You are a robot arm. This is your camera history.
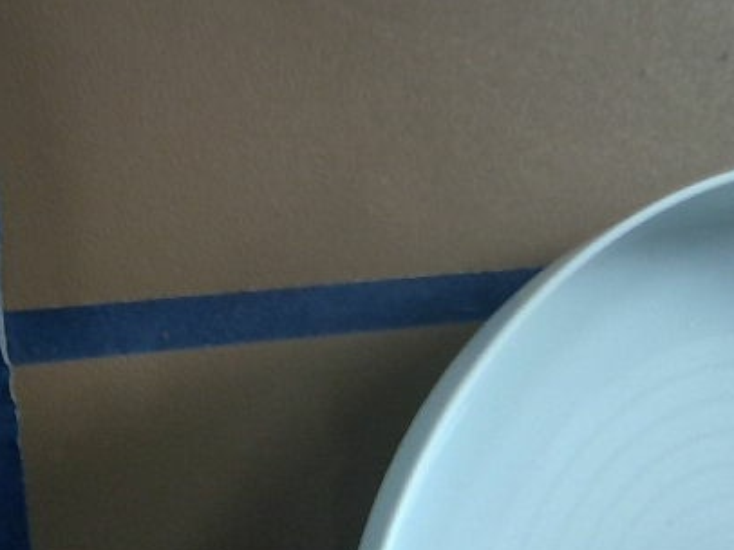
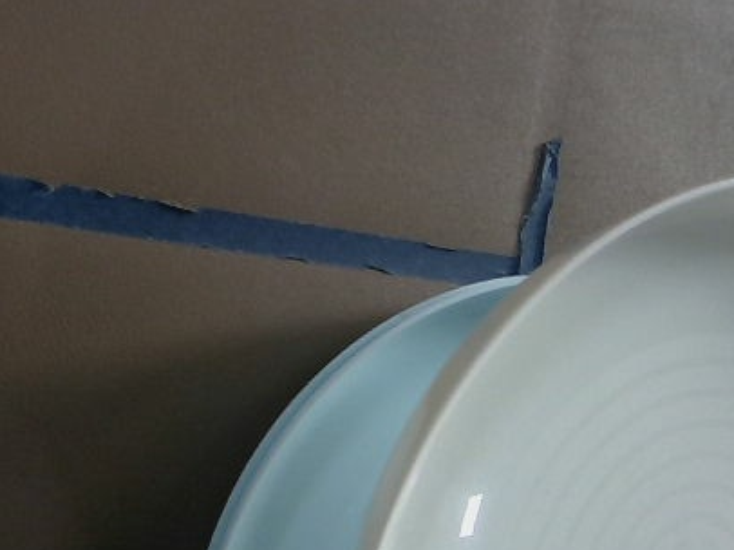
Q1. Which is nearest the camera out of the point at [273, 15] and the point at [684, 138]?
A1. the point at [273, 15]

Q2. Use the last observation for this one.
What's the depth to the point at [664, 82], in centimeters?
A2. 27 centimeters

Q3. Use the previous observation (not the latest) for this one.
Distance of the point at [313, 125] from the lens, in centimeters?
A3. 17 centimeters

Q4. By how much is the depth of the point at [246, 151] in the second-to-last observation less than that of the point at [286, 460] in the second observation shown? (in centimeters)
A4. 4 centimeters

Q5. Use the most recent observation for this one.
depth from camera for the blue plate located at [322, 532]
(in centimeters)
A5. 21 centimeters

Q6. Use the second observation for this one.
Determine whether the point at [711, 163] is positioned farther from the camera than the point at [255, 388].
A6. yes

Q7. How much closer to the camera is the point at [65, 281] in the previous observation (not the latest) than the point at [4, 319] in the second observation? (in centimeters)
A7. 3 centimeters

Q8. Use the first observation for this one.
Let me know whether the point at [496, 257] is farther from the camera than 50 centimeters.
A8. no

